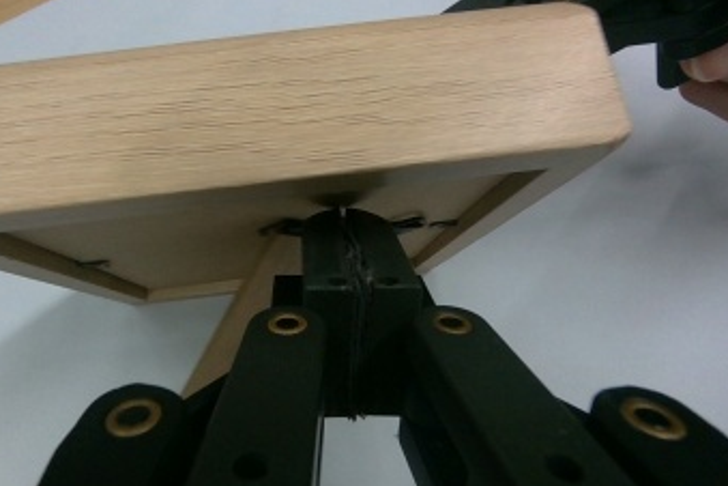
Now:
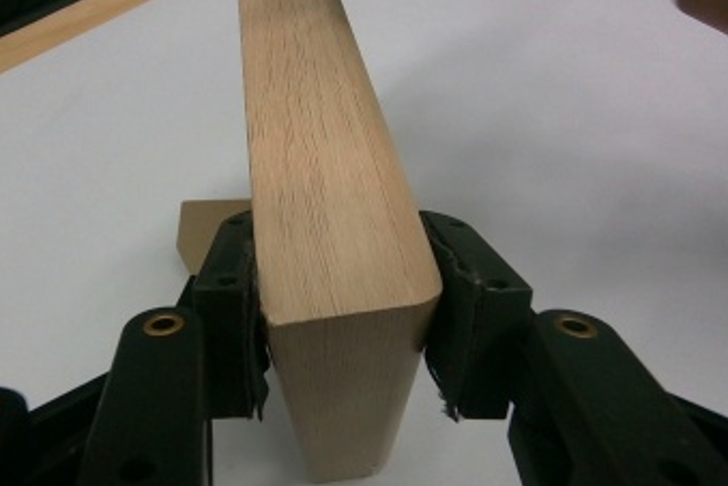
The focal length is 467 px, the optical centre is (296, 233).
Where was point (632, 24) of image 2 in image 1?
out of view
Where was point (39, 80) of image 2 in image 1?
[37, 31]
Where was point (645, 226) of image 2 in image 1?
[674, 152]
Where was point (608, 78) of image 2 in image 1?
hidden
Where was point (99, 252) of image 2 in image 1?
hidden
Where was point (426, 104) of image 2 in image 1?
hidden
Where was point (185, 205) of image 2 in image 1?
hidden
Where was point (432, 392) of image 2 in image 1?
hidden
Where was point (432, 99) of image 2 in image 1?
hidden
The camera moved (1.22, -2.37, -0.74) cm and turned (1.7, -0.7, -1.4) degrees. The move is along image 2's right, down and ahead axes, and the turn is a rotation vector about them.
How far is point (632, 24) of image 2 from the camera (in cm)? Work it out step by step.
Same point in image 1: out of view, so can't triangulate
Depth by eye: about 32.6 cm
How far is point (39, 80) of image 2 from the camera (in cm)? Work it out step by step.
Same point in image 1: (37, 31)
Lens distortion: small
With the camera's turn undone = (37, 31) rotated by (-1.7, 0.7, 1.4) degrees = (52, 42)
Parallax in y = 42 - 80 = -38 px
Pixels from centre = 42 - 233 = -191 px
Depth = (focal length * move down - pixels from centre * move ahead) / parallax = (467 * (-2.37) - (-191) * (-0.74)) / (-38) = (-1106.79 - 141.34) / (-38) = -1248.13 / (-38) = 32.8 cm
